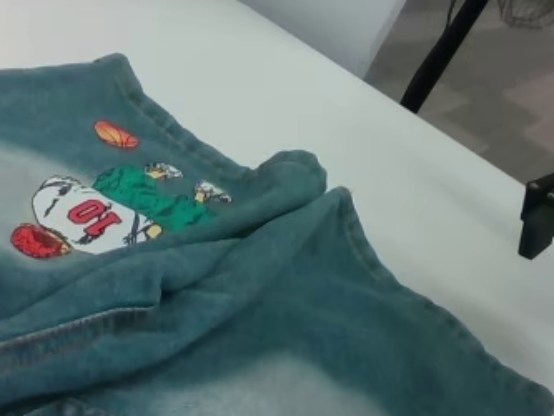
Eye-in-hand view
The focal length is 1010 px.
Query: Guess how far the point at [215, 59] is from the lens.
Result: It's 77.2 cm away.
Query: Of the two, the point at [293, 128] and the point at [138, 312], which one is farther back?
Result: The point at [293, 128] is further.
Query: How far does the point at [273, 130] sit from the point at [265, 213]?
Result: Close to 19.6 cm.
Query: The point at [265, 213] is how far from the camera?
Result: About 51.2 cm.
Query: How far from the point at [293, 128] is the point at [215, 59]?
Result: It comes to 9.7 cm.
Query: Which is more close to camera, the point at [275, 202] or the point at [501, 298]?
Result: the point at [275, 202]
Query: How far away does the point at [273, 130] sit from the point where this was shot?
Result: 70.0 cm from the camera.
